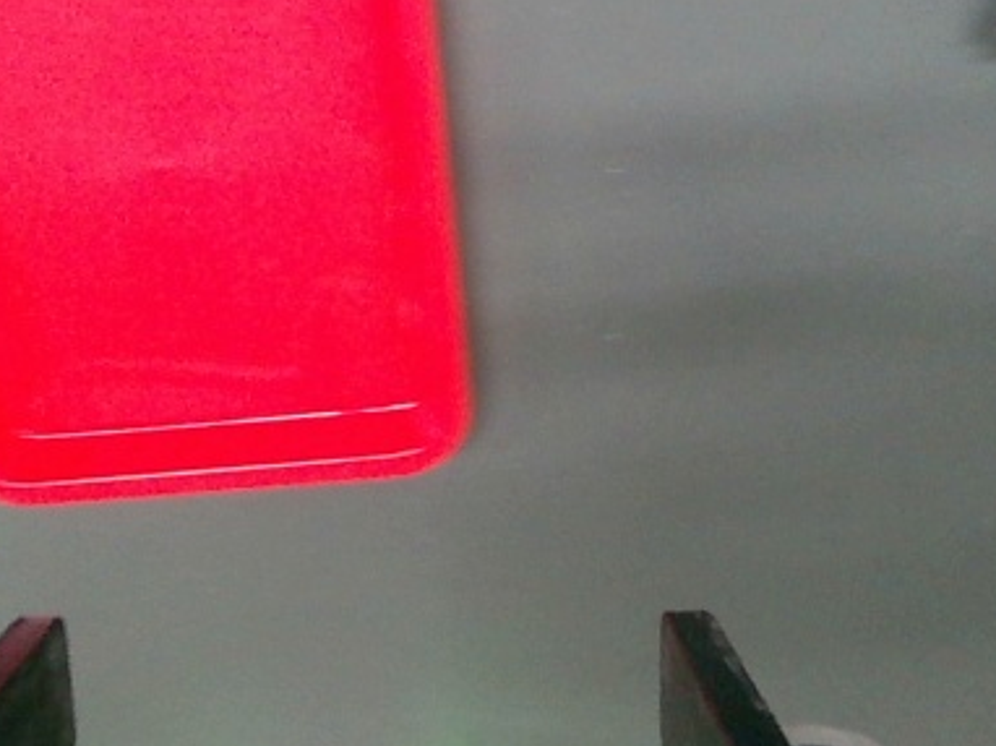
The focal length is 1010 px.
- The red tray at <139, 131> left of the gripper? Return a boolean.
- True
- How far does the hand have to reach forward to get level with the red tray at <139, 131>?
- It's 326mm.
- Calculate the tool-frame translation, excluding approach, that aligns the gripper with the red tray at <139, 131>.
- Go 130mm to the left and 113mm up.
